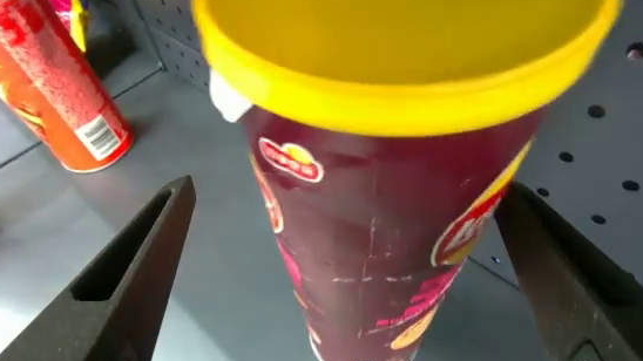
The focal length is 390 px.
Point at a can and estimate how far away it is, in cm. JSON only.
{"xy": [0, 27], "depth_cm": 22.6}
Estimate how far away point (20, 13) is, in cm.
23.2
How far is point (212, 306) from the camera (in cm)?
25.3
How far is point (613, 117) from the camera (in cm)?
14.8
